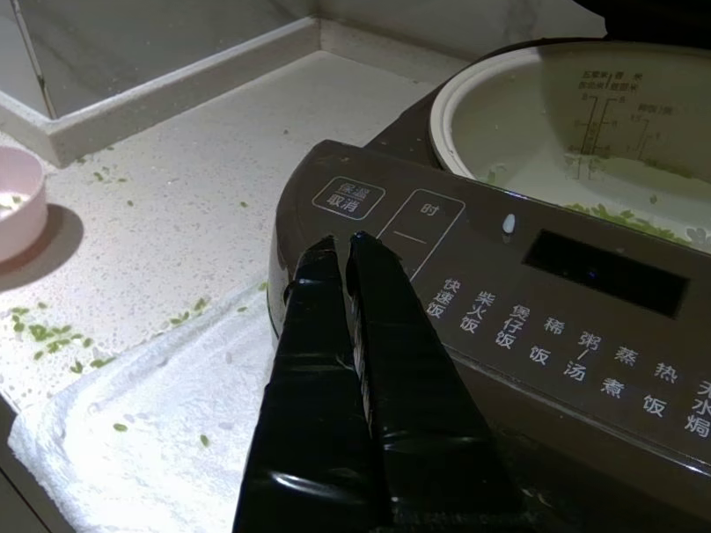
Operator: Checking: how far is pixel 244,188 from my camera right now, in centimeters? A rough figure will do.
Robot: 54cm
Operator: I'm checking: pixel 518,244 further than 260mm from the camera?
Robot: no
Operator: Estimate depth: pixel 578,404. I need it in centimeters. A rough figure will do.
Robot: 14cm
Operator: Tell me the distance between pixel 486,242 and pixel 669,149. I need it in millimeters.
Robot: 284mm
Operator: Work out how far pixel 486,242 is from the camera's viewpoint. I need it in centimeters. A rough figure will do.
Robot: 18cm
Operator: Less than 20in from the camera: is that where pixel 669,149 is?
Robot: yes
